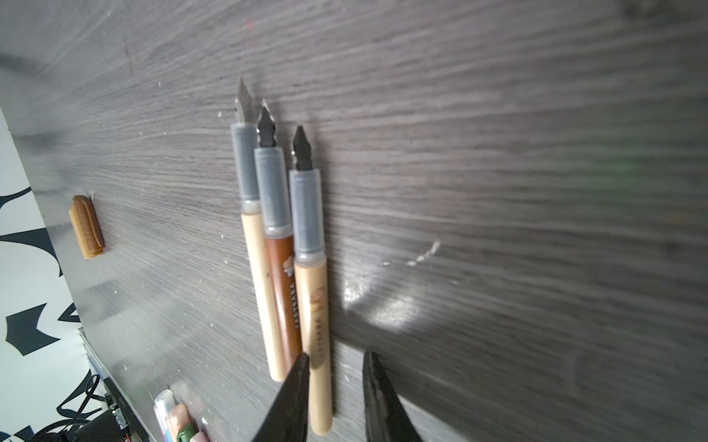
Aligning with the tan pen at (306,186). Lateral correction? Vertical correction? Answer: 1 cm left, then 6 cm up.
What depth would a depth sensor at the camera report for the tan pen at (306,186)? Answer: Approximately 8 cm.
